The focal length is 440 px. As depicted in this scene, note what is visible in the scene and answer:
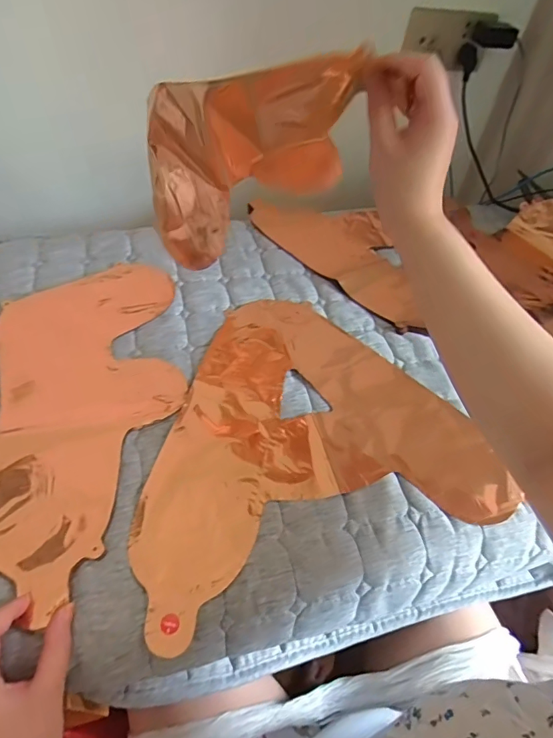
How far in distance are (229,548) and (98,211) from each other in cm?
70.6

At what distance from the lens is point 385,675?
1.785ft

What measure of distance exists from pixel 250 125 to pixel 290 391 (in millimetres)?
287

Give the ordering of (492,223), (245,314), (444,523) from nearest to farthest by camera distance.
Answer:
(444,523), (245,314), (492,223)

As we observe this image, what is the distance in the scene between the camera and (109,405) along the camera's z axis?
19.28 inches

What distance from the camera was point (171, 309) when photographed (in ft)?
1.984

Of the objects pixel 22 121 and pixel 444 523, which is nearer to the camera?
pixel 444 523

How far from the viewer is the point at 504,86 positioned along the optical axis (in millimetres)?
845

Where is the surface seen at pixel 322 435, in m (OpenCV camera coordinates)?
(0.051, 0.073, 0.493)

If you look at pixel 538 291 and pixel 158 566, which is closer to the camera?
pixel 158 566

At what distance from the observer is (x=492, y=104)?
874 mm

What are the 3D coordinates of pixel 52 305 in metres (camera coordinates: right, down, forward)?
(-0.290, -0.082, 0.575)

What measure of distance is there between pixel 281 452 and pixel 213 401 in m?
0.099

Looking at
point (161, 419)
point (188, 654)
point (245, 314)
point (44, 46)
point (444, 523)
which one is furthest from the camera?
point (44, 46)

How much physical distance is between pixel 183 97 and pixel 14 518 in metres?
0.454

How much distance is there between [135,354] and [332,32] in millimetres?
942

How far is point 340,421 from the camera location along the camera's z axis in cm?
50.9

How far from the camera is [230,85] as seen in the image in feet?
1.389

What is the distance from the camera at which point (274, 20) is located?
1025 mm

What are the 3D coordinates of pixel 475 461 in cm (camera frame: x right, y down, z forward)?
(23.2, 10.7, 51.7)

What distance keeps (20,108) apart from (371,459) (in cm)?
79.2

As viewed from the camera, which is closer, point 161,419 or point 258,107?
point 258,107

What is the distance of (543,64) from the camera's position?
30.30 inches
